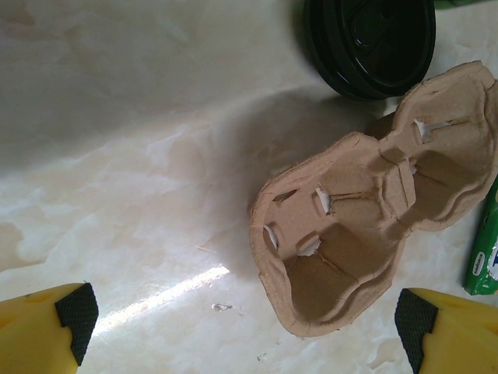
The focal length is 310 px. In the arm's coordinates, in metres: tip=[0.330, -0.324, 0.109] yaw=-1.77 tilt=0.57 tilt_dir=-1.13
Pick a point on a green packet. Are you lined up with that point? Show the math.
Green packet: pixel (484, 253)
Going straight down, the gripper lands at: (172, 230)
Error right in the picture ≈ 0.294 m
Error up in the picture ≈ -0.052 m
Picture right, in the arm's axes = (cos(yaw), sin(yaw)) = (cos(-1.77), sin(-1.77)) = (-0.198, -0.980)
Picture up, in the arm's axes = (-sin(yaw), cos(yaw)) = (0.980, -0.198)
Move = error right × picture right + error up × picture up = 0.294 × (-0.198, -0.980) + (-0.052) × (0.980, -0.198) = (-0.109, -0.278) m
Target = tip + move = (0.330, -0.324) + (-0.109, -0.278) = (0.221, -0.602) m
Distance to move = √((-0.109)² + (-0.278)²) = 0.299 m
Lined up (within 0.02 m)? 0.299 ≥ 0.02, so no
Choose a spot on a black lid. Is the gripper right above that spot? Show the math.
Black lid: pixel (369, 43)
Going straight down, the gripper lands at: (172, 230)
Error right in the picture ≈ 0.119 m
Error up in the picture ≈ 0.113 m
Picture right, in the arm's axes = (cos(yaw), sin(yaw)) = (cos(-1.77), sin(-1.77)) = (-0.198, -0.980)
Picture up, in the arm's axes = (-sin(yaw), cos(yaw)) = (0.980, -0.198)
Move = error right × picture right + error up × picture up = 0.119 × (-0.198, -0.980) + 0.113 × (0.980, -0.198) = (0.087, -0.139) m
Target = tip + move = (0.330, -0.324) + (0.087, -0.139) = (0.417, -0.463) m
Distance to move = √(0.087² + (-0.139)²) = 0.164 m
Lined up (within 0.02 m)? 0.164 ≥ 0.02, so no
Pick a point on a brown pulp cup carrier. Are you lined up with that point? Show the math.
Brown pulp cup carrier: pixel (366, 226)
Going straight down, the gripper lands at: (172, 230)
Error right in the picture ≈ 0.122 m
Error up in the picture ≈ -0.005 m
Picture right, in the arm's axes = (cos(yaw), sin(yaw)) = (cos(-1.77), sin(-1.77)) = (-0.198, -0.980)
Picture up, in the arm's axes = (-sin(yaw), cos(yaw)) = (0.980, -0.198)
Move = error right × picture right + error up × picture up = 0.122 × (-0.198, -0.980) + (-0.005) × (0.980, -0.198) = (-0.029, -0.119) m
Target = tip + move = (0.330, -0.324) + (-0.029, -0.119) = (0.301, -0.443) m
Distance to move = √((-0.029)² + (-0.119)²) = 0.122 m
Lined up (within 0.02 m)? 0.122 ≥ 0.02, so no
